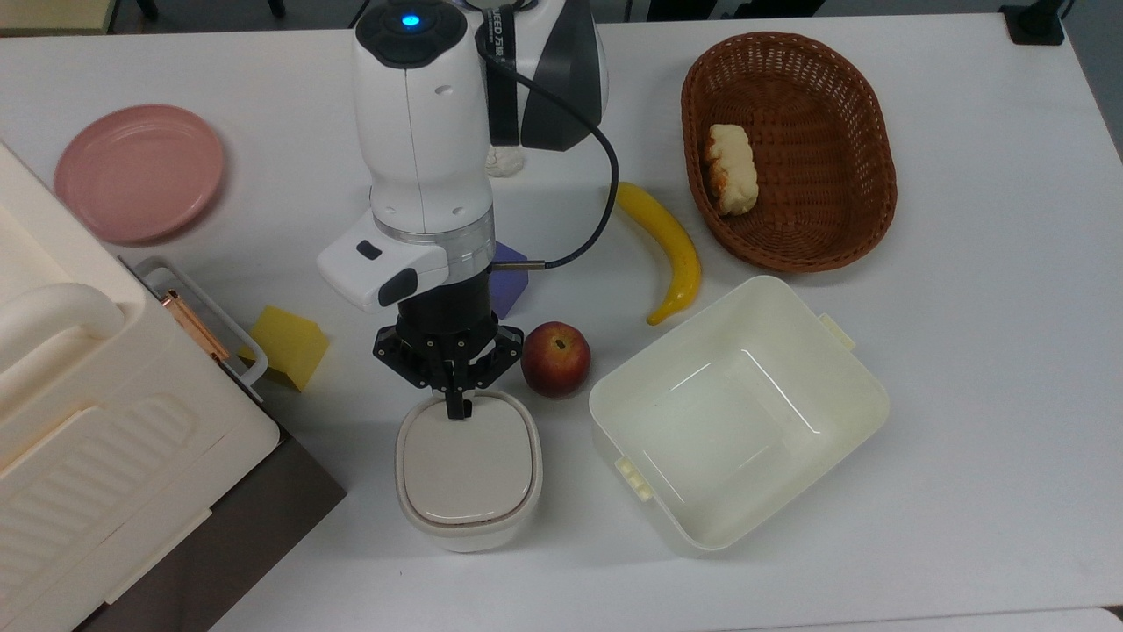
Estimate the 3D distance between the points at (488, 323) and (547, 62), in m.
0.209
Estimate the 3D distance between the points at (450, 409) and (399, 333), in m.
0.098
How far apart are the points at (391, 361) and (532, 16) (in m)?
0.298
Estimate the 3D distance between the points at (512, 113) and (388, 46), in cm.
12.2
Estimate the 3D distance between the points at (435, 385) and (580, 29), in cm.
31.7
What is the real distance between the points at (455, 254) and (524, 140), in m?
0.114
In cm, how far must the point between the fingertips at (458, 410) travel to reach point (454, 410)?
0.9
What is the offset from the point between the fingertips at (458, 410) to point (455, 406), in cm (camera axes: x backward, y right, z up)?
0.9, -0.1, 0.4
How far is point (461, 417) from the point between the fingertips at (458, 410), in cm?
1.3
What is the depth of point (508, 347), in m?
0.656
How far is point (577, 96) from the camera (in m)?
0.556
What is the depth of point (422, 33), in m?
0.471
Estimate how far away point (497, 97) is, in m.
0.558
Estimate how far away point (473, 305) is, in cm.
60.0
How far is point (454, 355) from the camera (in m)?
0.657
